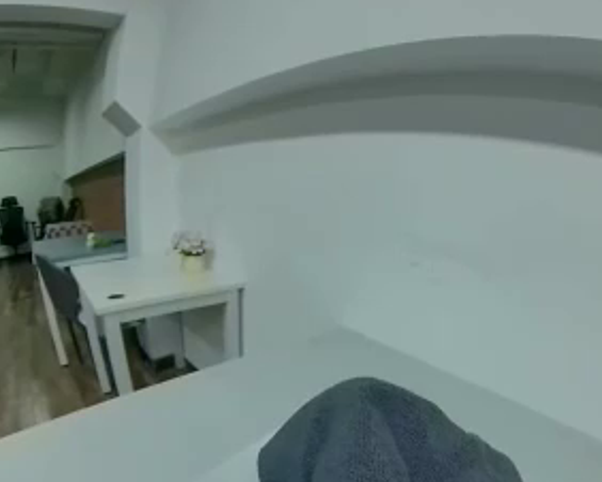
Question: What's the range from the camera to the surface at 487,352?
(A) 1.096 m
(B) 0.366 m
(C) 0.634 m
Answer: C

Question: camera to the surface at 374,97 distance pls
(A) 4.304 m
(B) 1.503 m
(C) 2.544 m
(D) 0.888 m
Answer: D

Question: Tell me the distance from the camera to the surface at 423,261.
(A) 0.345 m
(B) 0.776 m
(C) 0.517 m
Answer: B

Question: Which sits further from the lens, the surface at 423,312 or the surface at 120,188?
(A) the surface at 120,188
(B) the surface at 423,312
Answer: A

